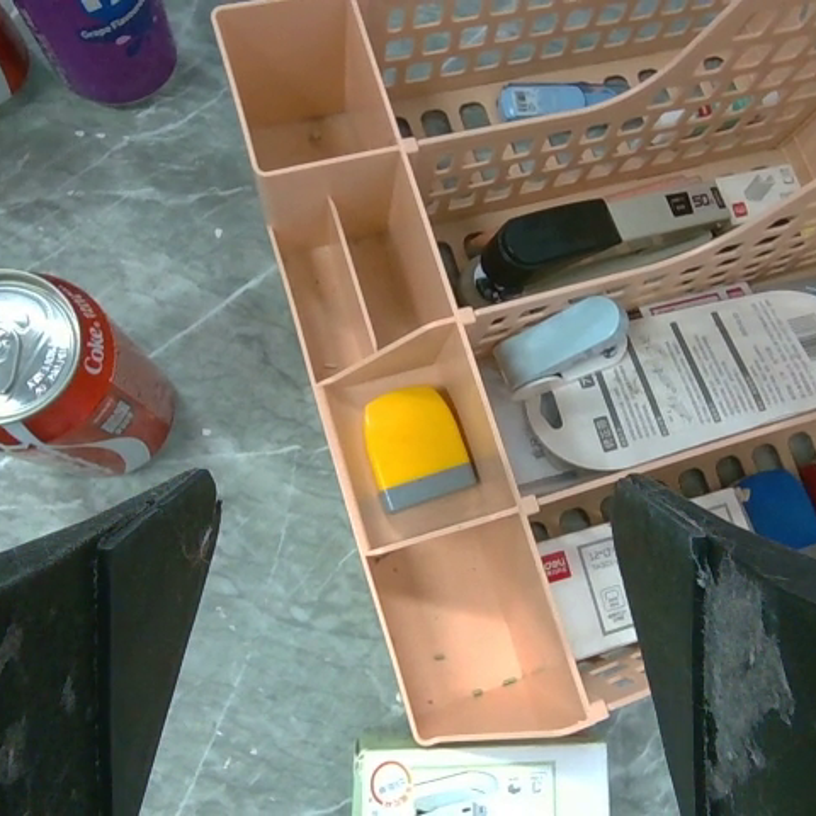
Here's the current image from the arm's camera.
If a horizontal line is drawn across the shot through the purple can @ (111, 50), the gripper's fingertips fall below it.
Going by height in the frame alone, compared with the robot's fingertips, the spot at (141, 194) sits higher.
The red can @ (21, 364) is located 15.4 centimetres from the end effector's fingertips.
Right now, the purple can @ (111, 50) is 30.0 centimetres from the gripper tips.
